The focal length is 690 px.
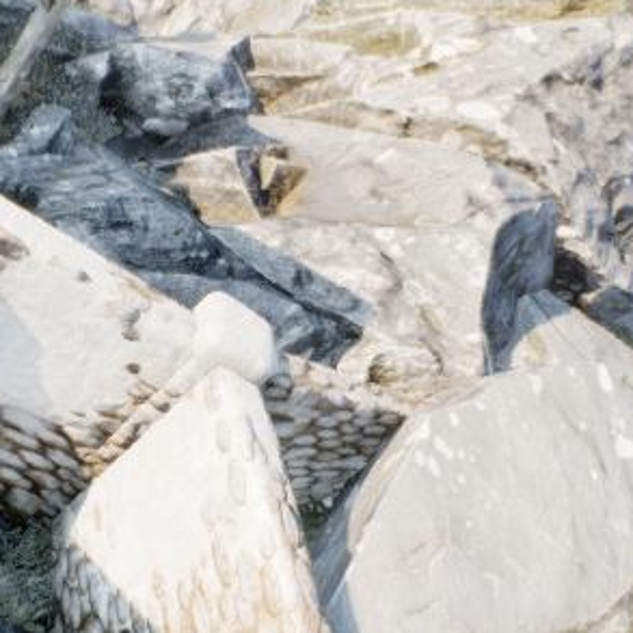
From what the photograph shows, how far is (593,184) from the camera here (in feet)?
48.6

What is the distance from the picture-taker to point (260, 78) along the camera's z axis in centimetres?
1626

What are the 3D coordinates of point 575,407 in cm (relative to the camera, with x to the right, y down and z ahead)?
(277, 101, 813)

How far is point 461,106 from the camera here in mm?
13383

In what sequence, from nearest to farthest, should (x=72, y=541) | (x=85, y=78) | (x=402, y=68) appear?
(x=72, y=541), (x=85, y=78), (x=402, y=68)

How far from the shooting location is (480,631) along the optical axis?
5.98 metres

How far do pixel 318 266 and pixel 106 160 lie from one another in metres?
3.98

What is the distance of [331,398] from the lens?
671 centimetres

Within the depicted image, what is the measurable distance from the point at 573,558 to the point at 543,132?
29.3 ft

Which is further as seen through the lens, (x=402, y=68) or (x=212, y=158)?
(x=402, y=68)

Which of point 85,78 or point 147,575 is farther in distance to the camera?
point 85,78

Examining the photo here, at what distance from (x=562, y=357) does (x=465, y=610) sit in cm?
721

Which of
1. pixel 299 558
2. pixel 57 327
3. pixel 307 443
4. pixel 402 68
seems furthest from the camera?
pixel 402 68

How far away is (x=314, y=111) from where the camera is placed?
47.3 ft

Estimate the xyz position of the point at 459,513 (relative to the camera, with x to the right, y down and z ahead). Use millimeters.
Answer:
(1257, 1818, 6584)

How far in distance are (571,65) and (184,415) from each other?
12.4m

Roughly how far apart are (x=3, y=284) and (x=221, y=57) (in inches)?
416

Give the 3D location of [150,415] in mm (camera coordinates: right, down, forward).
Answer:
(-1467, 868, 5835)

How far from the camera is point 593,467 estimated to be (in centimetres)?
766

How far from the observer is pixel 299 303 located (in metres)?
9.05

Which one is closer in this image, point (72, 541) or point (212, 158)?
point (72, 541)

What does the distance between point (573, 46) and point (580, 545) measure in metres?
11.4

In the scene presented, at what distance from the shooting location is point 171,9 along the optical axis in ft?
98.5
